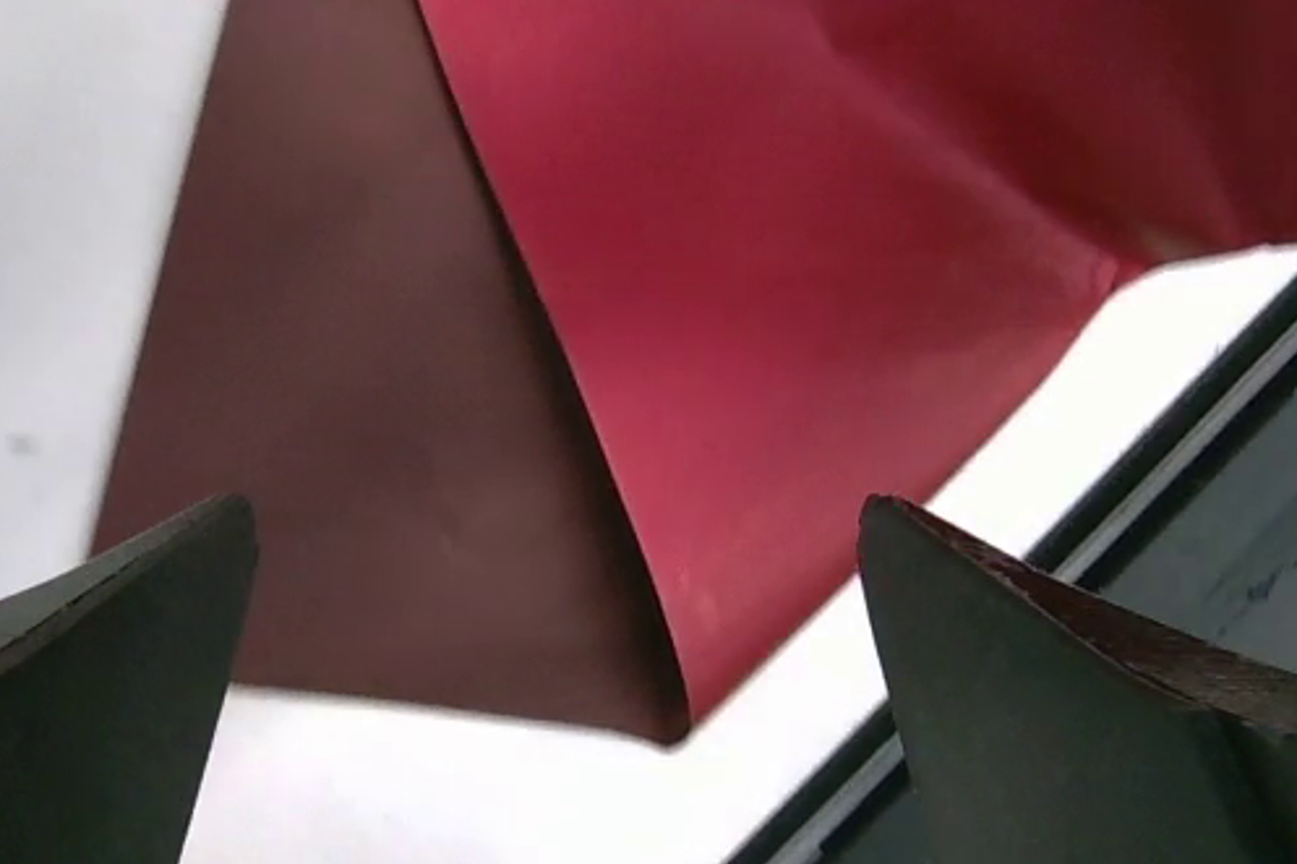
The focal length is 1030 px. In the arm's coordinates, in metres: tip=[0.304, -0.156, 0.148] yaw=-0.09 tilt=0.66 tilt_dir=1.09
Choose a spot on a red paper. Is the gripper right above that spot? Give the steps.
Red paper: pixel (852, 61)
Going straight down, the gripper lands at: (414, 334)
Gap right in the image ≈ 0.121 m
Gap up in the image ≈ 0.070 m
Image right, in the arm's axes = (cos(yaw), sin(yaw)) = (cos(-0.09), sin(-0.09)) = (0.996, -0.090)
Image up, in the arm's axes = (-sin(yaw), cos(yaw)) = (0.090, 0.996)
Move = gap right · image right + gap up · image up = 0.121 · (0.996, -0.090) + 0.070 · (0.090, 0.996) = (0.127, 0.059) m
Target = tip + move = (0.304, -0.156) + (0.127, 0.059) = (0.431, -0.097) m
Distance to move = √(0.127² + 0.059²) = 0.140 m
Lined up (within 0.02 m)? 0.140 ≥ 0.02, so no
